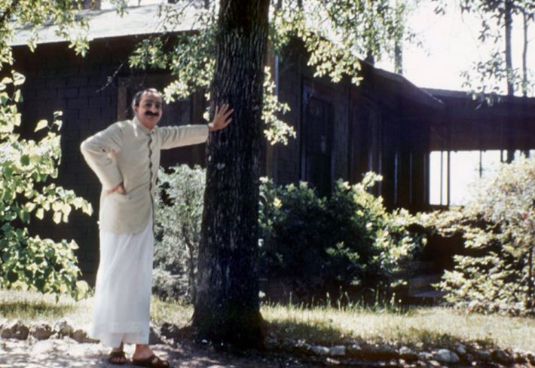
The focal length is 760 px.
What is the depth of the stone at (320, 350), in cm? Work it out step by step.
Endpoints: (311, 348), (329, 352)
Real span ≈ 15.6 cm
Span in pixels = √((329 − 311)² + (352 − 348)²) = 18 px
Depth = focal length × real span / span in pixels = 760 × 15.6 / 18 = 658.7 cm
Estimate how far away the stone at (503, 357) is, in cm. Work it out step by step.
Endpoints: (491, 352), (513, 362)
Real span ≈ 22.5 cm
Span in pixels = √((513 − 491)² + (362 − 352)²) = 24 px
Depth = focal length × real span / span in pixels = 760 × 22.5 / 24 = 712.5 cm
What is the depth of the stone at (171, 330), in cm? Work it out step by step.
Endpoints: (159, 329), (180, 329)
Real span ≈ 18.3 cm
Span in pixels = 180 − 159 = 21 px
Depth = focal length × real span / span in pixels = 760 × 18.3 / 21 = 662.3 cm
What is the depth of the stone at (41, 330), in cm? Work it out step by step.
Endpoints: (29, 332), (53, 332)
Real span ≈ 21.3 cm
Span in pixels = 53 − 29 = 24 px
Depth = focal length × real span / span in pixels = 760 × 21.3 / 24 = 674.5 cm
